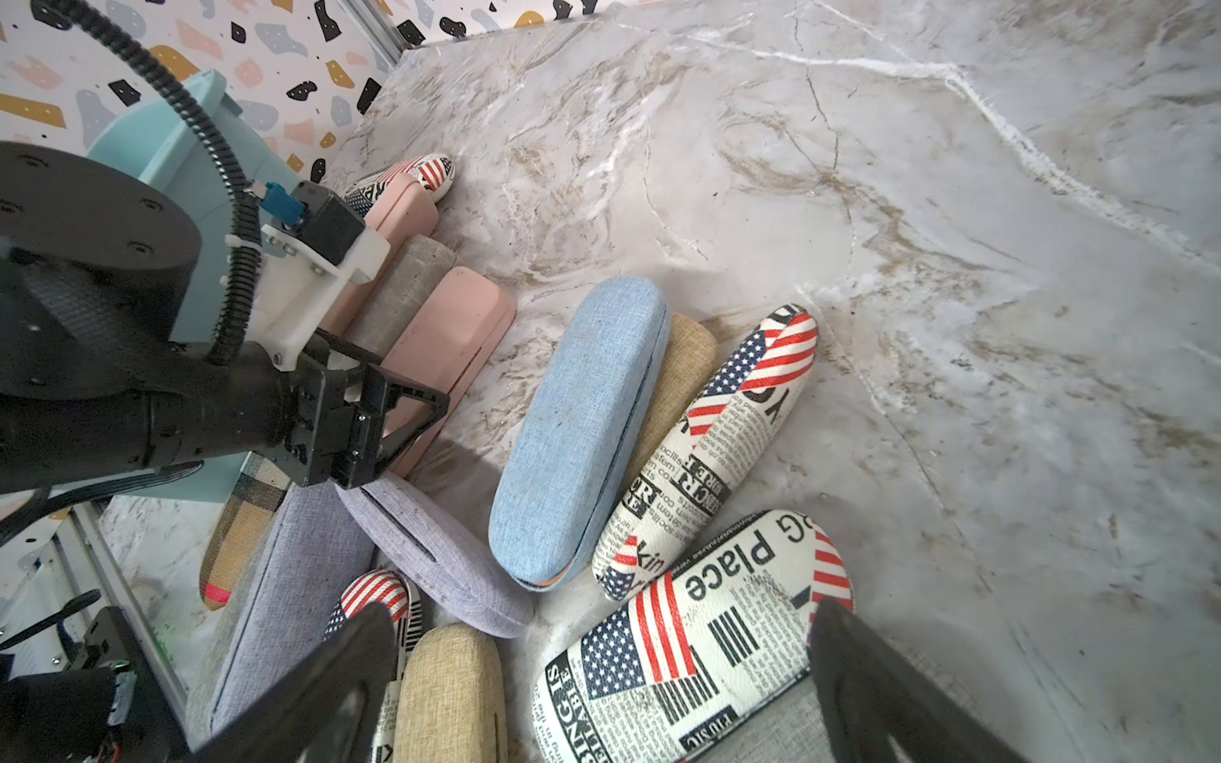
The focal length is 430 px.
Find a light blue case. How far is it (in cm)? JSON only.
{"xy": [553, 504], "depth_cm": 19.8}
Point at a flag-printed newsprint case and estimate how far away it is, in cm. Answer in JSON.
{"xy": [697, 650], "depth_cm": 18.5}
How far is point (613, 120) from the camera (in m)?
0.39
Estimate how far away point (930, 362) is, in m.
0.22
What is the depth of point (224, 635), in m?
0.27
